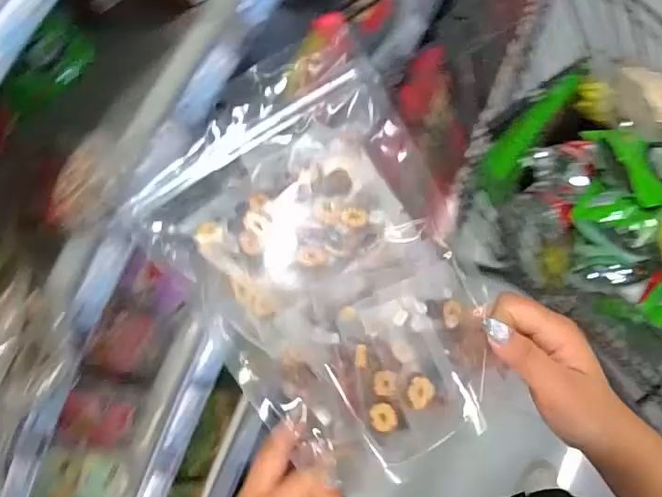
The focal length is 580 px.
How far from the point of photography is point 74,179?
54.2 centimetres

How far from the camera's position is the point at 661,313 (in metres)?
0.595

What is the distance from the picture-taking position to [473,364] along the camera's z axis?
30.7 centimetres

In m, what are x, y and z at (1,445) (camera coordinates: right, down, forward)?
(-0.349, 0.190, 0.502)

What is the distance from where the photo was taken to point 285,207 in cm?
30.7

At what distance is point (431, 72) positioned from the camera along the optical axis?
1.169 meters

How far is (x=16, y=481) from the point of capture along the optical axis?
0.528 m

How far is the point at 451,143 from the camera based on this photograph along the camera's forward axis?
51.55 inches

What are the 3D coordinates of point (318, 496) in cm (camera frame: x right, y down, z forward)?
(-0.8, 14.1, 30.6)

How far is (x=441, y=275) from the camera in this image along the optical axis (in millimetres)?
319

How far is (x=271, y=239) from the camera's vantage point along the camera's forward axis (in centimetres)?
30.4

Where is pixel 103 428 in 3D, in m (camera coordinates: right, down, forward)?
(-0.300, 0.223, 0.678)
